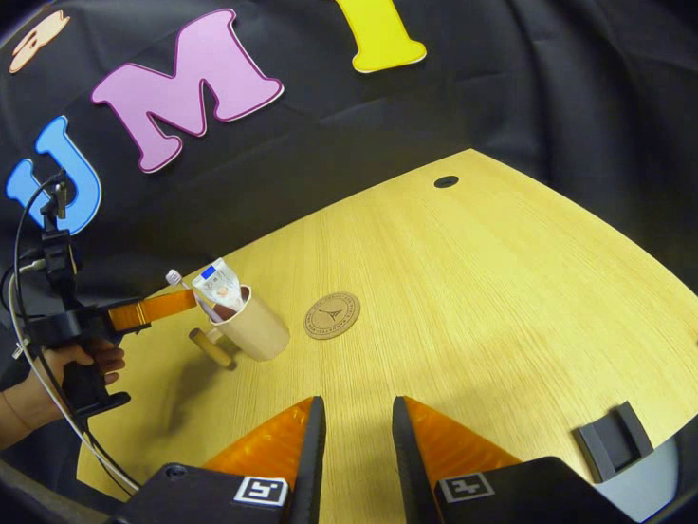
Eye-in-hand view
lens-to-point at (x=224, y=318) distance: 16 inches
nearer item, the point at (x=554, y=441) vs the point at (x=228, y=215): The point at (x=554, y=441)
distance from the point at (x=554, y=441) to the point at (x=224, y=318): 17 inches
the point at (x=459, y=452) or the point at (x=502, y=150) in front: The point at (x=459, y=452)
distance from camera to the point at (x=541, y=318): 11 inches
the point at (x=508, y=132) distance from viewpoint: 26 inches
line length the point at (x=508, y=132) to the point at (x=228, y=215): 31 inches
